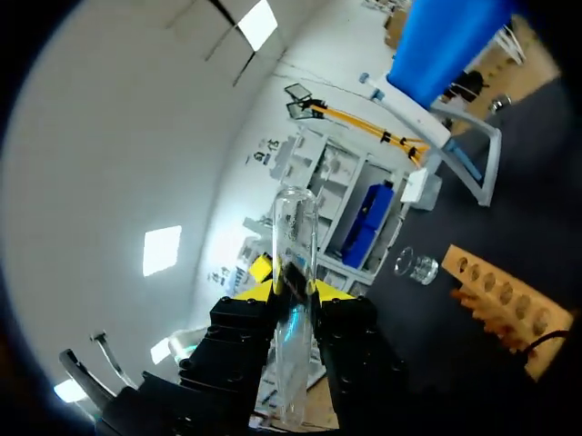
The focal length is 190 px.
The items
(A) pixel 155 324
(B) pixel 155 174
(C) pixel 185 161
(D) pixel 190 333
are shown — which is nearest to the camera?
(D) pixel 190 333

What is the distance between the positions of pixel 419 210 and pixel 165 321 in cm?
383.0

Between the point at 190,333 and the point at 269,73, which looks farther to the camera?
the point at 269,73

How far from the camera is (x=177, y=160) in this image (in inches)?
68.86

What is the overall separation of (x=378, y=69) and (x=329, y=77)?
29.76 inches

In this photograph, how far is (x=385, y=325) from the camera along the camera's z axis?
0.41 metres

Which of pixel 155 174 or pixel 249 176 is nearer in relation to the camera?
pixel 155 174

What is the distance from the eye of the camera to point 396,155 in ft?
6.74

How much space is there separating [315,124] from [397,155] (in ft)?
3.66

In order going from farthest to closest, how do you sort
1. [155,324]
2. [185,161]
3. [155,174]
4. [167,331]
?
[167,331] > [155,324] > [185,161] > [155,174]

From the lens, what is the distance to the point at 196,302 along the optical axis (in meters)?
2.99

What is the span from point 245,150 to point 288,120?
0.94 meters

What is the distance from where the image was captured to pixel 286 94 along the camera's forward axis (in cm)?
234.0

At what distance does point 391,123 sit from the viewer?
2012mm

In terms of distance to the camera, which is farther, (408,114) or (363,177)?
(363,177)

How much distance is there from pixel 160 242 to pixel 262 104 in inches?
90.80

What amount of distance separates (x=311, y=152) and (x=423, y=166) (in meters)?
1.42

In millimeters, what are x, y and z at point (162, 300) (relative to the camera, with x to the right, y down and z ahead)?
(-2091, 1389, 2260)

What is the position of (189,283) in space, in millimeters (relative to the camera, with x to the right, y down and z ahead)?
(-1889, 1286, 2903)

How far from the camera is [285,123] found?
7.800 ft

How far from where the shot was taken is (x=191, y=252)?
2.66m

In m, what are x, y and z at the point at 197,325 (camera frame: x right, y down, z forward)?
(-1.997, 2.336, 3.075)

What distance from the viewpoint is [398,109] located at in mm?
194
